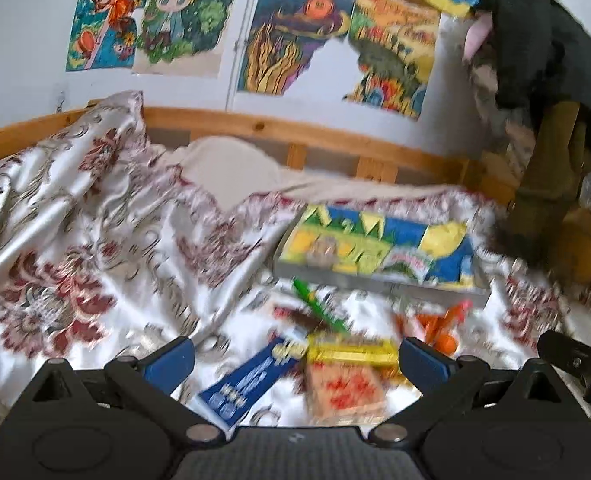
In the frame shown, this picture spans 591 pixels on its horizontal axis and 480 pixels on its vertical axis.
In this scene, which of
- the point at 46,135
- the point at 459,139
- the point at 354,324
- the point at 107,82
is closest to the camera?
the point at 354,324

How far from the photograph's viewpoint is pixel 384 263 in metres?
0.552

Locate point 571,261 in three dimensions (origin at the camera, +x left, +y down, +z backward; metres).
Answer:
(-0.570, 0.032, -0.476)

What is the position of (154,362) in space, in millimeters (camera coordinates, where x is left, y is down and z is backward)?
(50, 43, -100)

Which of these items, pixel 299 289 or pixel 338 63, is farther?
pixel 338 63

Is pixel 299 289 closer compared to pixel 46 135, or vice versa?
pixel 299 289

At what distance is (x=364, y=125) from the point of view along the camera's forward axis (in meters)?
0.857

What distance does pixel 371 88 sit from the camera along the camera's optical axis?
81.1 cm

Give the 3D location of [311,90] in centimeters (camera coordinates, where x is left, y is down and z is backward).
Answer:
(-4.3, -41.0, -80.8)

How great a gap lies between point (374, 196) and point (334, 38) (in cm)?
45.3

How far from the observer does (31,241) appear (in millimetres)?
281

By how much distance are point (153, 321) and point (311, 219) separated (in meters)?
0.437

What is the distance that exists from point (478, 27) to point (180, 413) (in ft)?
2.888

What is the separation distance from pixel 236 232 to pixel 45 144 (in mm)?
417

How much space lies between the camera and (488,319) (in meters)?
0.453

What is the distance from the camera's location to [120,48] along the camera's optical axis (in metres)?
0.691

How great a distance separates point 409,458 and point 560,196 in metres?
0.625

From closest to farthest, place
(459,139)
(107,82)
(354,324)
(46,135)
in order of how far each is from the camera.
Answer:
(354,324)
(46,135)
(107,82)
(459,139)

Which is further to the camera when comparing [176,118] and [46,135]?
[176,118]

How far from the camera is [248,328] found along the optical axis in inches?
14.40

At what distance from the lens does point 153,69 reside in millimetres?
735

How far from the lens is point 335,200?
28.96 inches

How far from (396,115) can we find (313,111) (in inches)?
9.48
